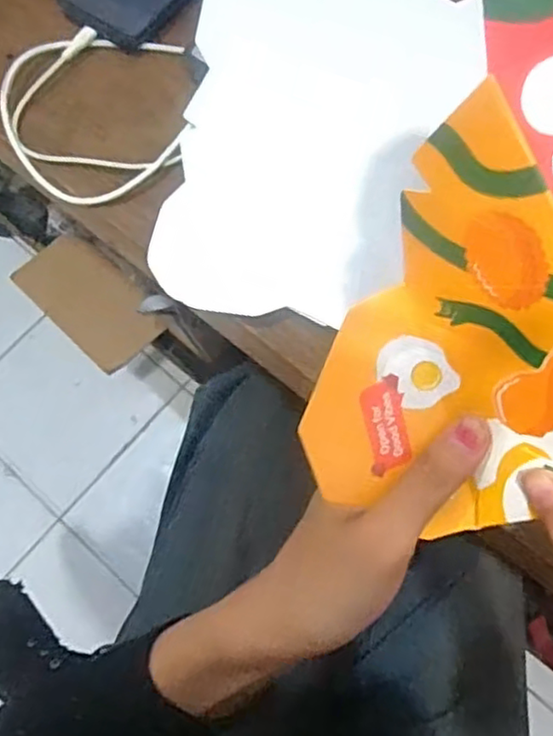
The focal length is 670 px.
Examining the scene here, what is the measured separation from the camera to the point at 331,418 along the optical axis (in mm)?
245

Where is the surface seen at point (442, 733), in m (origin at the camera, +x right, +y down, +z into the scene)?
(0.127, 0.276, 0.521)

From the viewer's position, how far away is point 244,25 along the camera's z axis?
43.3 centimetres

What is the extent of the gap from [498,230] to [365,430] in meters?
0.09

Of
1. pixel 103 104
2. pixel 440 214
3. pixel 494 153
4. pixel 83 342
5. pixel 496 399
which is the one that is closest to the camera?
pixel 494 153

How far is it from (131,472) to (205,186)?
825mm

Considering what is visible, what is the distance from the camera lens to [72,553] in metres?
1.15

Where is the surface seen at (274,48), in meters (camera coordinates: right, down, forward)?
(-0.001, -0.215, 0.436)

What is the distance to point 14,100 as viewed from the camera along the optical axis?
465 mm

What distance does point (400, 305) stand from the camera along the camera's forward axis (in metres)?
0.24

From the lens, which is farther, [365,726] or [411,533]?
[365,726]

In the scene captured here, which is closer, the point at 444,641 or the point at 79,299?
the point at 444,641

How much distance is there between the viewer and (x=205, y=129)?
1.442 ft

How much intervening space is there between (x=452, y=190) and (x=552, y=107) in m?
0.04

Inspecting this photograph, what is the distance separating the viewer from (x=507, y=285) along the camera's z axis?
0.20 meters

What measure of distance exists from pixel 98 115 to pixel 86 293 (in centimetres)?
45.2

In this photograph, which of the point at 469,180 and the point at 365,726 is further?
the point at 365,726

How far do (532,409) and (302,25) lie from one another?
0.33 meters

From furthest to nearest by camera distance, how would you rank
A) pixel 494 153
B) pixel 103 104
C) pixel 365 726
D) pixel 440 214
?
pixel 365 726 > pixel 103 104 > pixel 440 214 > pixel 494 153

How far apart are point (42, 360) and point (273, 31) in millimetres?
937

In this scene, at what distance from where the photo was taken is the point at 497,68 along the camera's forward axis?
0.17m

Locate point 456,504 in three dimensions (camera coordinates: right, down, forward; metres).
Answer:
(0.070, 0.053, 0.260)

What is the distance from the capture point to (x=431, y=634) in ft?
1.79
